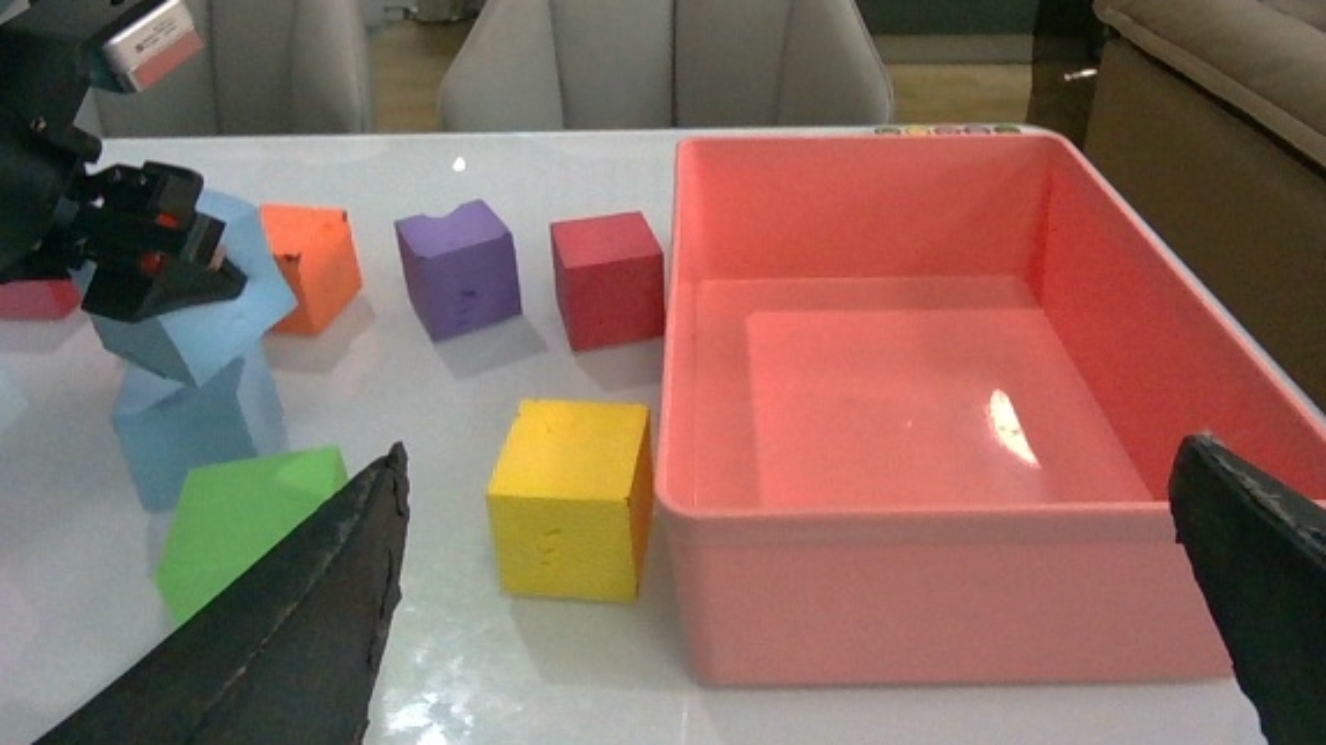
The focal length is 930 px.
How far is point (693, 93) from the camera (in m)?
1.090
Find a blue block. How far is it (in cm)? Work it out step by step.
Pixel: (174, 429)
Endpoints: (123, 446), (277, 397)
Span in pixels = sqrt((277 - 123)^2 + (446 - 397)^2) = 162 px
Physical span: about 7.6 cm
Depth = focal length * physical span / span in pixels = 930 * 7.6 / 162 = 43.6 cm
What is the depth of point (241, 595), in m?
0.076
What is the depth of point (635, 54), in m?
1.074
